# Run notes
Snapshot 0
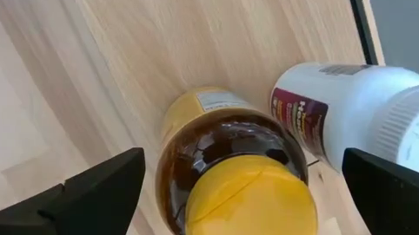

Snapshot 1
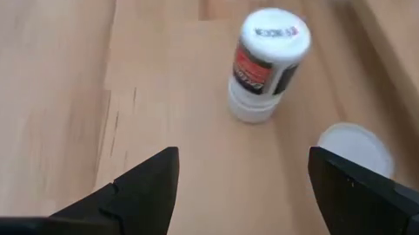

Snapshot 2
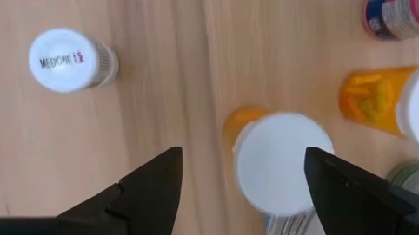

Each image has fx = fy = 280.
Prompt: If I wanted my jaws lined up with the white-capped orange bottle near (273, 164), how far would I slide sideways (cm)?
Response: 1.2 cm to the right

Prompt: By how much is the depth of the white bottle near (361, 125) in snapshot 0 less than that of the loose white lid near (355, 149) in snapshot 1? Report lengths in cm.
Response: 4.7 cm

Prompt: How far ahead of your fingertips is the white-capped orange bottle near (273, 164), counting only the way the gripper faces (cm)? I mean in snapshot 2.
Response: 1.0 cm

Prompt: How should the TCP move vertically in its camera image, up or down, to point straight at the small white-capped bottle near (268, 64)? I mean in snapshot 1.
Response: up

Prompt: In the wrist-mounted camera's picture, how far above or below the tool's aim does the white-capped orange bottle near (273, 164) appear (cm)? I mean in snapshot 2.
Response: 0.9 cm down

